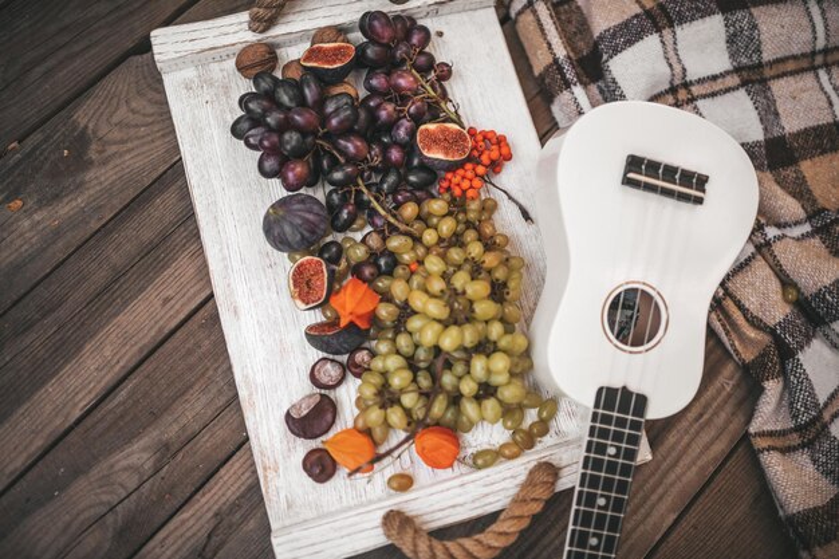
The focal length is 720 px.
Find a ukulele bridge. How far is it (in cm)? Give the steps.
Location: (665, 180)
Edge pixels: (623, 168), (704, 191)
Size in pixels = √((704 - 623)² + (191 - 168)²) = 84 px
Actual size ≈ 6.1 cm
Distance from the camera = focal length × actual size / size in pixels = 720 × 6.1 / 84 = 52.3 cm
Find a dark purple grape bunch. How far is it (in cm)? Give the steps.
Location: (351, 126)
Edge pixels: (282, 180), (434, 62)
Size in pixels = √((434 - 282)² + (180 - 62)²) = 192 px
Actual size ≈ 15.8 cm
Distance from the camera = focal length × actual size / size in pixels = 720 × 15.8 / 192 = 59.2 cm
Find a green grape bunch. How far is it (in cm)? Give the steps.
Location: (450, 329)
Edge pixels: (445, 195), (477, 465)
Size in pixels = √((477 - 445)² + (465 - 195)²) = 272 px
Actual size ≈ 20.5 cm
Distance from the camera = focal length × actual size / size in pixels = 720 × 20.5 / 272 = 54.3 cm
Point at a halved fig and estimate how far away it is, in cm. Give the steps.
Location: (335, 337)
Edge pixels: (306, 335), (366, 338)
Size in pixels = √((366 - 306)² + (338 - 335)²) = 60 px
Actual size ≈ 4.8 cm
Distance from the camera = focal length × actual size / size in pixels = 720 × 4.8 / 60 = 57.6 cm
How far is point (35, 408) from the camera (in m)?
0.63
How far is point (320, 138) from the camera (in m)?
0.59
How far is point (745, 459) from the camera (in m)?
0.64
